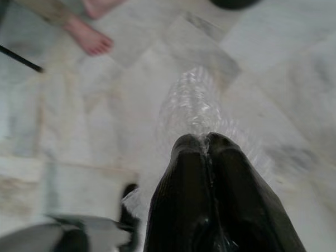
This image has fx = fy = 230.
Pixel (312, 124) and pixel (259, 6): which is further from the camera?
1: pixel (259, 6)
2: pixel (312, 124)

1

Quick one: depth of pixel (308, 186)?
1: 43.4cm
2: 89.0cm
3: 30.3cm
4: 62.1cm

4

Depth check: is pixel (22, 35) in front of pixel (64, 9) from the camera's point of view?
1: No
2: Yes

1

